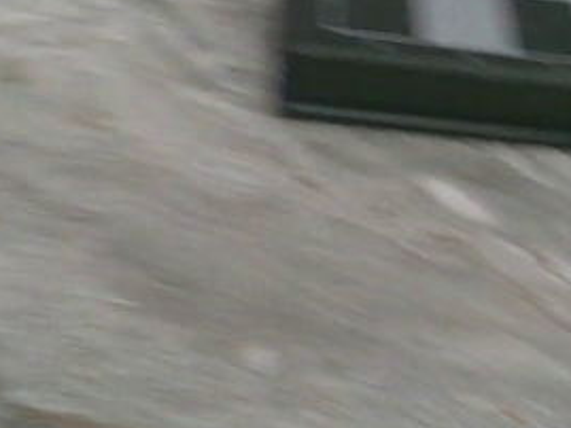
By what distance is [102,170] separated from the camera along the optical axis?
0.341 m

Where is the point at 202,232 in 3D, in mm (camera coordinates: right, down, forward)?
(-33, 7, 334)

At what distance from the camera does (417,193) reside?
0.360 meters

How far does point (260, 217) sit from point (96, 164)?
0.071 m

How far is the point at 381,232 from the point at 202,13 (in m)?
0.142

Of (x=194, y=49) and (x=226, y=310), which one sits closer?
(x=226, y=310)

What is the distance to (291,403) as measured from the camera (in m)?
0.302

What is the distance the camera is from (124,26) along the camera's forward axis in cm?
38.7

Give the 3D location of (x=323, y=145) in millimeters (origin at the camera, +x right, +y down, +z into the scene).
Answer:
(17, -31, 367)

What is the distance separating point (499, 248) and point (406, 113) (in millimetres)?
72

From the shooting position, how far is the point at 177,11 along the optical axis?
398mm

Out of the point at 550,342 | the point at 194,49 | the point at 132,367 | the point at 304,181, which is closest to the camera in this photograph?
the point at 132,367

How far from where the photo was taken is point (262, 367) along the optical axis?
1.007ft

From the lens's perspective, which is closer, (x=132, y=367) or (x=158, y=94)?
(x=132, y=367)

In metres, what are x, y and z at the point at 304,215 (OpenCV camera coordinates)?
(0.008, 0.000, 0.346)

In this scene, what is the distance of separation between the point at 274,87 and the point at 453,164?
87 mm

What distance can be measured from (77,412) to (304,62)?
0.530 ft

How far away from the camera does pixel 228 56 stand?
38.6 centimetres

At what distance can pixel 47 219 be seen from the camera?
326 mm

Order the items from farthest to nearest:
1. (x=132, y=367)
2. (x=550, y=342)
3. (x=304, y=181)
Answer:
(x=304, y=181), (x=550, y=342), (x=132, y=367)

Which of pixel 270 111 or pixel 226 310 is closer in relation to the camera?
pixel 226 310

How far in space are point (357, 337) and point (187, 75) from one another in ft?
0.470

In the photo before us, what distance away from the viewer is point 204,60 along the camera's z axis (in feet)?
1.259
